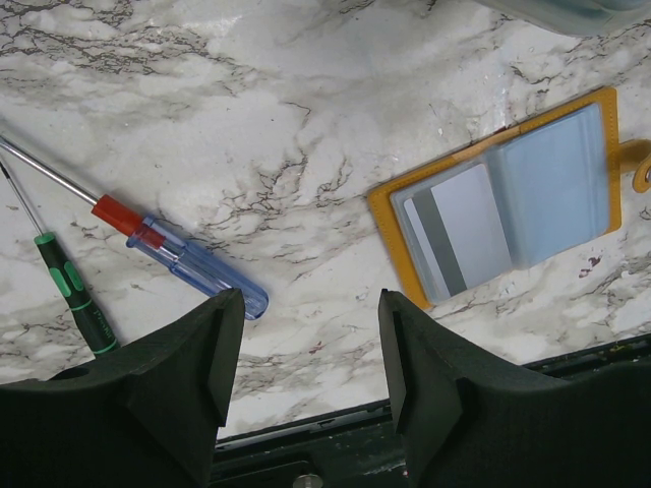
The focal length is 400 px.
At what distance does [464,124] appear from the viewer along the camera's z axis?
23.9 cm

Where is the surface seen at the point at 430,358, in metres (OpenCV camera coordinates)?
(0.021, 0.023, 0.083)

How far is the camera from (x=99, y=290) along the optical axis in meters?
0.267

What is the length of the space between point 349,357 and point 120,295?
175mm

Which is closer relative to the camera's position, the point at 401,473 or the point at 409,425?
the point at 409,425

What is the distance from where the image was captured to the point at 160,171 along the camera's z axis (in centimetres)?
23.3

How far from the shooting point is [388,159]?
0.244 m

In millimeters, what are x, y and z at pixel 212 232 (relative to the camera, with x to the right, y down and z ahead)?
(-75, -11, 255)

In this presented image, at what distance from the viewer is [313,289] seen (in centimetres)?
28.4

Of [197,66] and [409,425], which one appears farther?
[197,66]

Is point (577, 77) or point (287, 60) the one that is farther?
point (577, 77)

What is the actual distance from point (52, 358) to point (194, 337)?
26.5 cm

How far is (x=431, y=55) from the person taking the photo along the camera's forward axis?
0.716 ft

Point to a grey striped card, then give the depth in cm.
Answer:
(458, 234), 26.0 cm

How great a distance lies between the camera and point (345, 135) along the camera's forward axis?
9.23 inches

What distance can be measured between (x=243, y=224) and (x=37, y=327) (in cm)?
16.7

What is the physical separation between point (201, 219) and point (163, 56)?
93 millimetres

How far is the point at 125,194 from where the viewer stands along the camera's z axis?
23.7 cm
